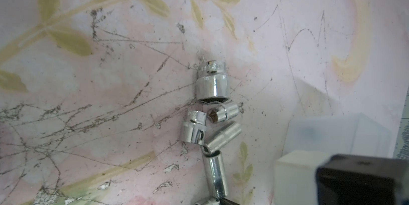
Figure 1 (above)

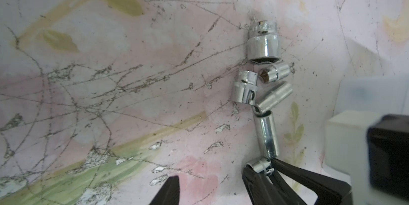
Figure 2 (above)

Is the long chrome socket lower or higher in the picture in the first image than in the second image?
Lower
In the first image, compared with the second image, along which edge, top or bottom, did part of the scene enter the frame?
Top
